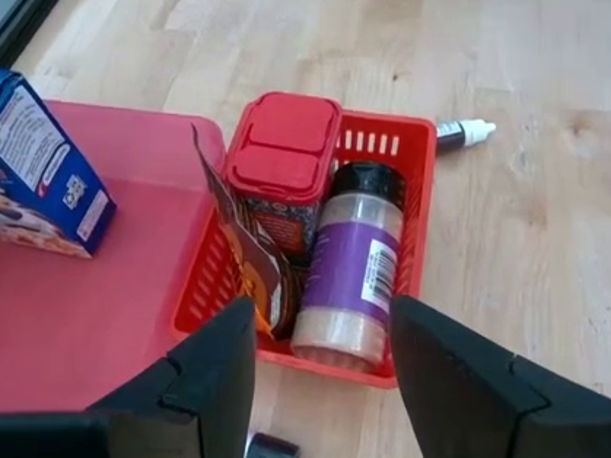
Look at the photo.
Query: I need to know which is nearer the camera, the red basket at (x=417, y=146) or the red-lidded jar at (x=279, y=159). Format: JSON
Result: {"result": "red-lidded jar"}
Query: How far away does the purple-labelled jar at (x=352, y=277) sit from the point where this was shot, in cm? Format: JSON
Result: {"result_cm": 23.8}
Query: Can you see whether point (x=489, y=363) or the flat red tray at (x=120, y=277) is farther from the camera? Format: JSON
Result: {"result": "flat red tray at (x=120, y=277)"}
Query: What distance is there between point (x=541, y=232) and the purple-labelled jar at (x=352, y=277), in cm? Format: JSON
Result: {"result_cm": 13.8}
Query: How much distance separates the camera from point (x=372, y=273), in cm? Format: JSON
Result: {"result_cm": 24.1}
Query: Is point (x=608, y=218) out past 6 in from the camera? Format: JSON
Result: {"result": true}
